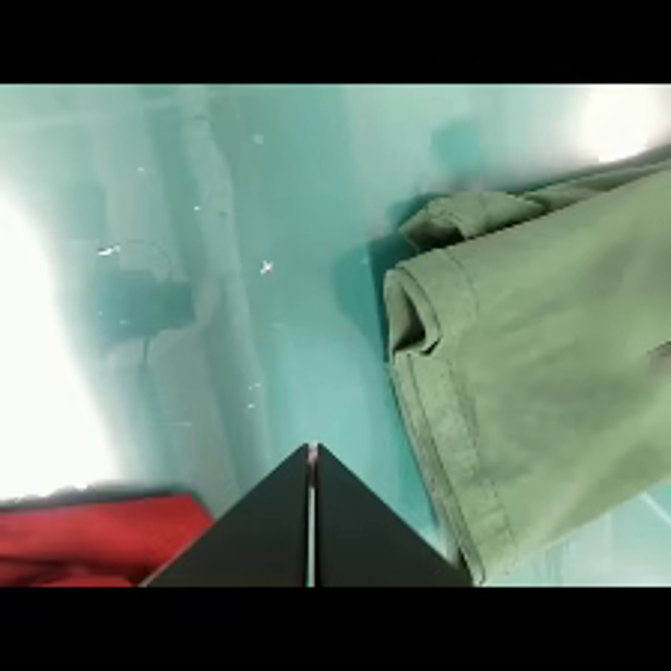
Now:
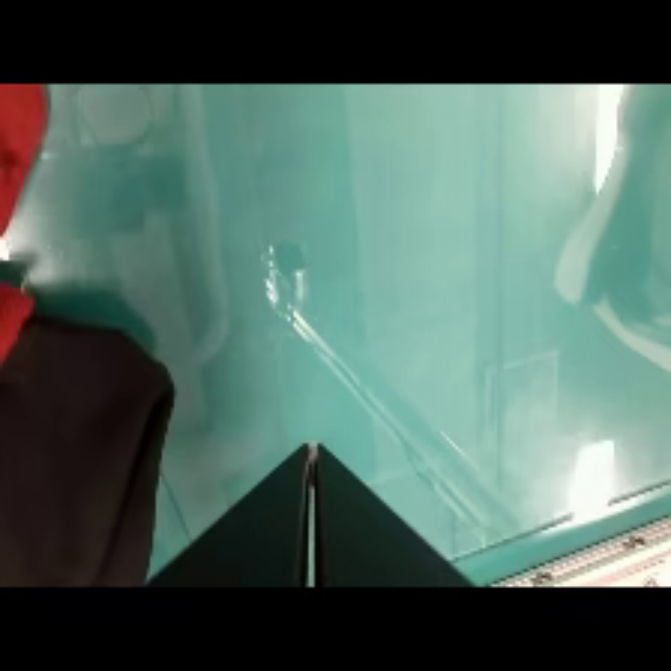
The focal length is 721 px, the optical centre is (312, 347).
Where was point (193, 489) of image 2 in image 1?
out of view
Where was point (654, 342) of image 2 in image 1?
out of view
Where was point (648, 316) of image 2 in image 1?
out of view
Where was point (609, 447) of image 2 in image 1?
out of view
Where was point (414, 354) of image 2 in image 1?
out of view
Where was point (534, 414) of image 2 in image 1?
out of view
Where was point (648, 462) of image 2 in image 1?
out of view
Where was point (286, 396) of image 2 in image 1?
out of view
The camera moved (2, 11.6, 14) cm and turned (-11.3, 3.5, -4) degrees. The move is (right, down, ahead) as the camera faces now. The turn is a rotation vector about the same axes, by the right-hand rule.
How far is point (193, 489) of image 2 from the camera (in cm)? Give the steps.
Same point in image 1: out of view, so can't triangulate
Estimated depth: about 34.9 cm
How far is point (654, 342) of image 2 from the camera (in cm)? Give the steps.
Same point in image 1: out of view, so can't triangulate
Estimated depth: about 40.4 cm
